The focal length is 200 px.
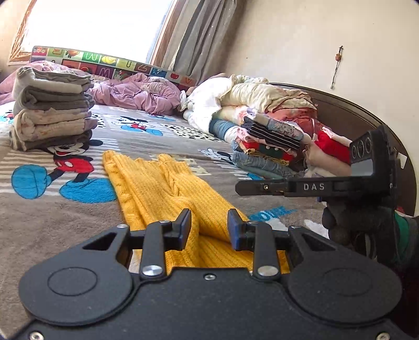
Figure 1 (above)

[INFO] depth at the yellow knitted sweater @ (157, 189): 12 inches.
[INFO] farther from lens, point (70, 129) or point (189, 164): Point (189, 164).
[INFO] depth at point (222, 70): 82 inches.
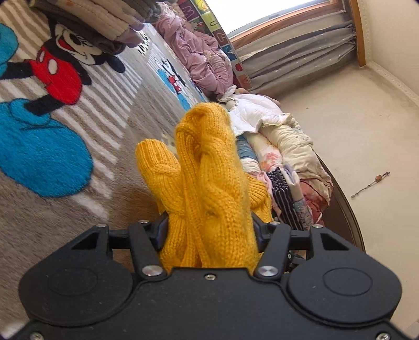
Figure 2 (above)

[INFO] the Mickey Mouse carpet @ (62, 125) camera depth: 6 inches.
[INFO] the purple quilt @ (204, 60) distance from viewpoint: 49 inches.
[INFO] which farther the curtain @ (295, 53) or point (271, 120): The curtain @ (295, 53).
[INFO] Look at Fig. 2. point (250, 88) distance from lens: 70 inches.
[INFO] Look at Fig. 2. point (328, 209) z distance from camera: 44 inches.
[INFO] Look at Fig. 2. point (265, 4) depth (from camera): 51 inches.
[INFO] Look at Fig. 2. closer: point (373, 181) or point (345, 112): Point (373, 181).
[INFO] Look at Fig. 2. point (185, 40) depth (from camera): 44 inches.
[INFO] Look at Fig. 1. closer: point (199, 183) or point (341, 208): Point (341, 208).
